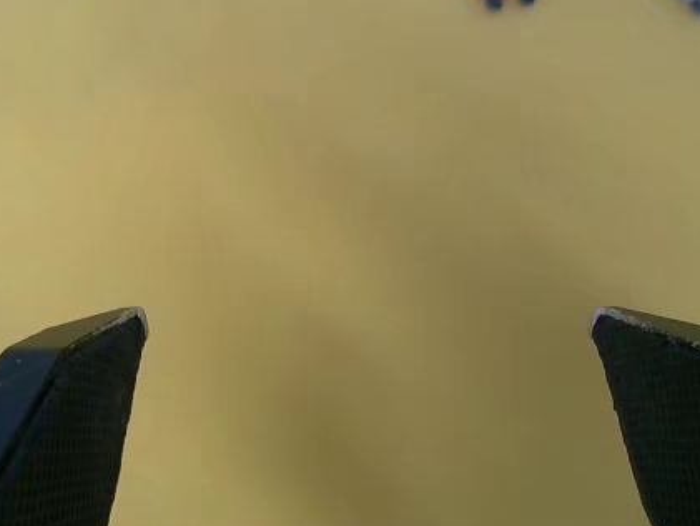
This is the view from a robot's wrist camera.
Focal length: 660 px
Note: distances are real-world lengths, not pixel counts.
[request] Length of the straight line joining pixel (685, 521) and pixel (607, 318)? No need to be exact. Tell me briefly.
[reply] The 3D distance between pixel (685, 521) and pixel (607, 318) comes to 3 centimetres.
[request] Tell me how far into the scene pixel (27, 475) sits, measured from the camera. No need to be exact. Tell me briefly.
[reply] In camera coordinates, pixel (27, 475) has a depth of 6 centimetres.
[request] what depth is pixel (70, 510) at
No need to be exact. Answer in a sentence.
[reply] In this image, the depth of pixel (70, 510) is roughly 7 centimetres.
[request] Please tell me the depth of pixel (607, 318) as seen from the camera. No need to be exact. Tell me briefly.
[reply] The range from the camera to pixel (607, 318) is 10 centimetres.
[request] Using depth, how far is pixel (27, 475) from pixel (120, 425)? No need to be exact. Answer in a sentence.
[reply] The segment joining pixel (27, 475) and pixel (120, 425) has a length of 3 centimetres.
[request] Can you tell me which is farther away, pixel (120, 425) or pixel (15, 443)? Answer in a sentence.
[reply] As for pixel (120, 425) and pixel (15, 443), the farther away is pixel (120, 425).
